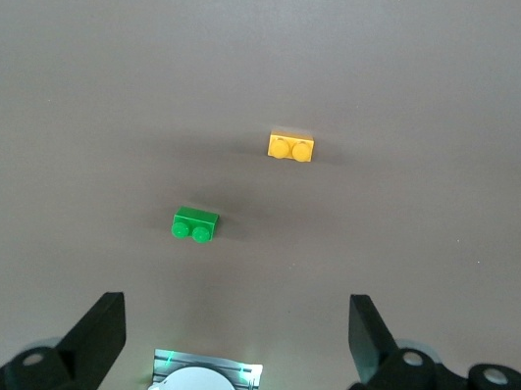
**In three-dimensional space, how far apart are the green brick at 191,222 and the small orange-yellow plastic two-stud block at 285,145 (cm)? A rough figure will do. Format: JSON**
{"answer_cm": 19}

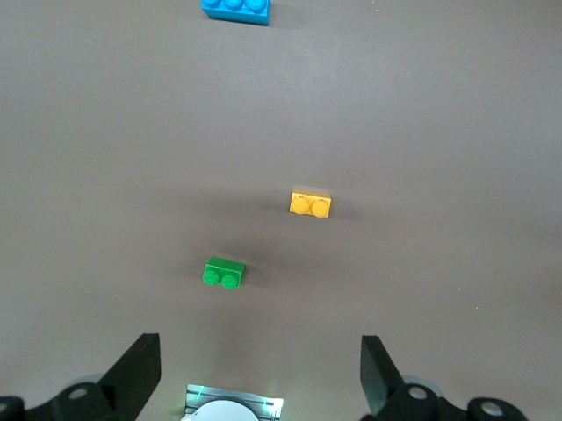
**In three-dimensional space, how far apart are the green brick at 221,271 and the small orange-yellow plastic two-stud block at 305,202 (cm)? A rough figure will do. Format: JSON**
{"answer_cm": 19}

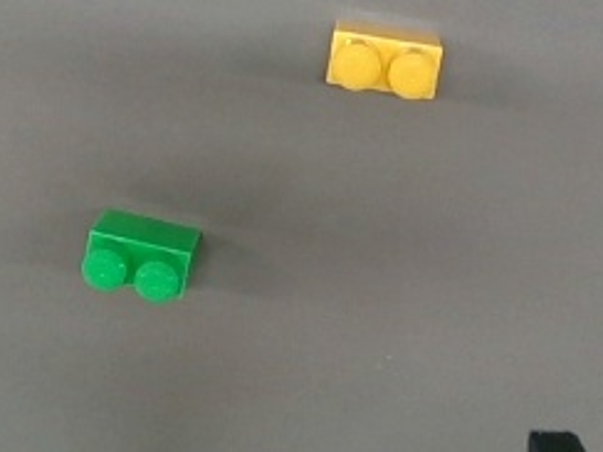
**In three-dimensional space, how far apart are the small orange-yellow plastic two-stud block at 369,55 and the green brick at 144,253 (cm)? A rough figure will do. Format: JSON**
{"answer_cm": 18}

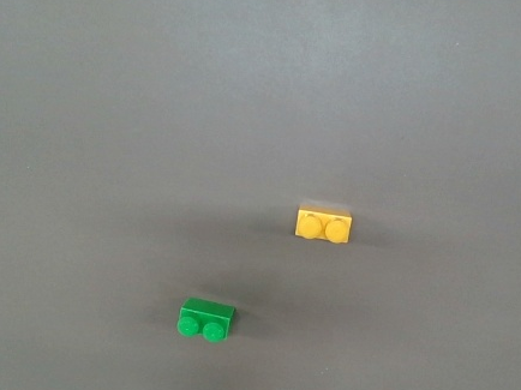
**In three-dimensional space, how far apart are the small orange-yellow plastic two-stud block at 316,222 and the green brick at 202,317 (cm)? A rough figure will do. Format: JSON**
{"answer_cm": 19}

